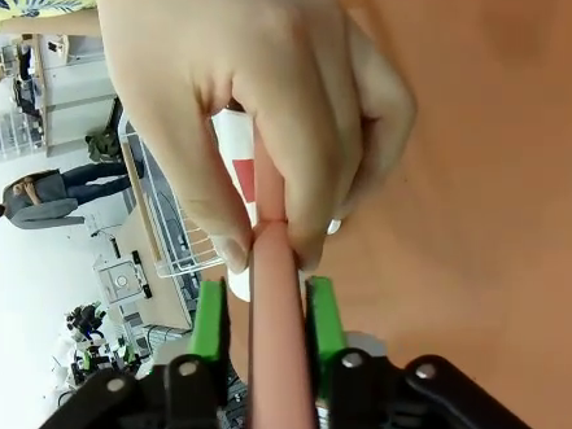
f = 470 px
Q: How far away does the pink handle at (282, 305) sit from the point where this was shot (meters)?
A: 0.140 meters.
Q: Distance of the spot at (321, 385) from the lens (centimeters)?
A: 11.6 centimeters.
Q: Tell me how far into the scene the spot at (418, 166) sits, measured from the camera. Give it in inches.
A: 17.5 inches.
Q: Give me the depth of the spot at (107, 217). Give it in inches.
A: 206.5 inches.
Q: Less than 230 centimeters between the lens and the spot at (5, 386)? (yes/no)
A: No.
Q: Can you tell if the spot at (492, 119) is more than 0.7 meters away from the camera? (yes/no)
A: No.
